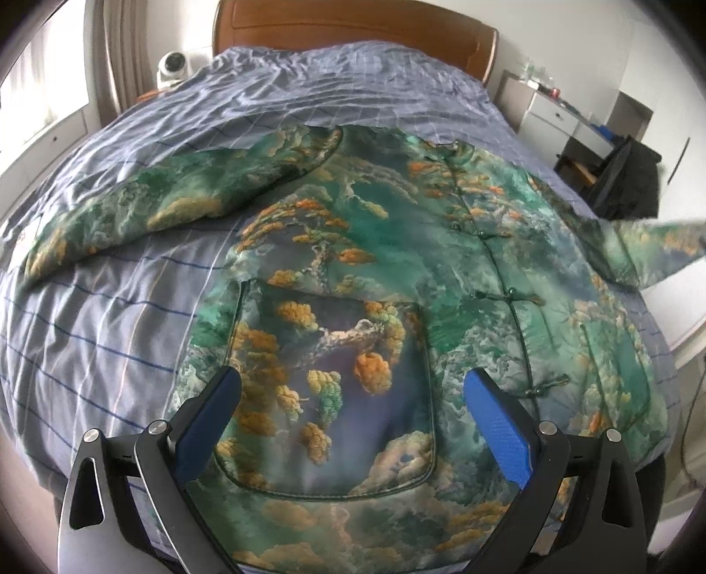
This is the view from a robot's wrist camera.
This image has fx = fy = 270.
(1) What's the spatial distance between the spot at (260, 491) and the large green jacket at (375, 247), in cm?
Solution: 21.5
(2) the depth at the large green jacket at (375, 247), in cm?
Solution: 25.1
(3) i need the depth for the spot at (417, 507)
(Unit: cm)
Solution: 12.8
(4) What's the distance to the spot at (372, 375) from the camera position, in cm?
Solution: 17.5
